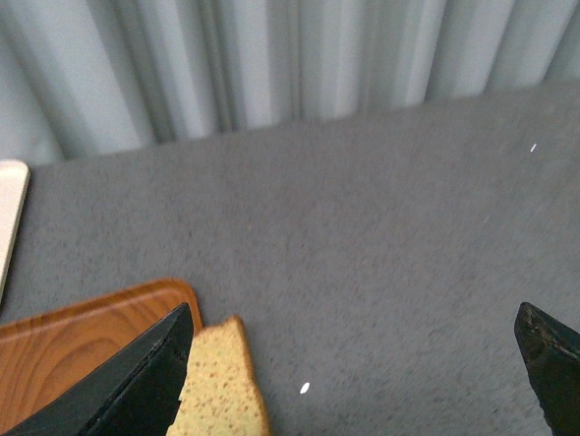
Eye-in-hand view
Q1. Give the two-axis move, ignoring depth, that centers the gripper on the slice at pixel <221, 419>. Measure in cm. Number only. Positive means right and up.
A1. -7.4, -18.6

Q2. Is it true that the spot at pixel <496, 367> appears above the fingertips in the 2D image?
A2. no

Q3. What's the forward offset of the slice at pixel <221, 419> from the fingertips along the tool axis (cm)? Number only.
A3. 9.3

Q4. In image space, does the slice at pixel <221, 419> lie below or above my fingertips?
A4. below

